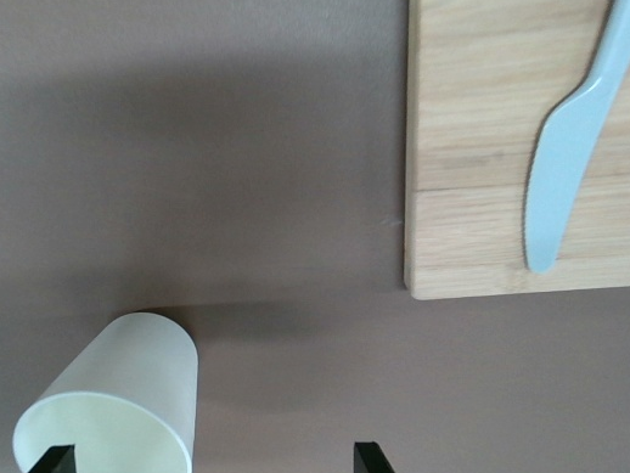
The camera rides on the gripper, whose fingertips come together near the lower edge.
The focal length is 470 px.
**Question:** What's the distance from the claw tips to the wooden cutting board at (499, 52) in cm?
**Answer:** 18.5 centimeters

**Question:** how far left-right is the white cup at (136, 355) relative to the hand
(Unit: cm)
**Answer:** 3.8 centimeters to the left

**Question:** Per the end effector's camera, does it need to go up or down to point at the white cup?
**Answer:** up

**Question:** please estimate depth for the white cup
(Unit: cm)
**Answer:** 21.3 centimeters

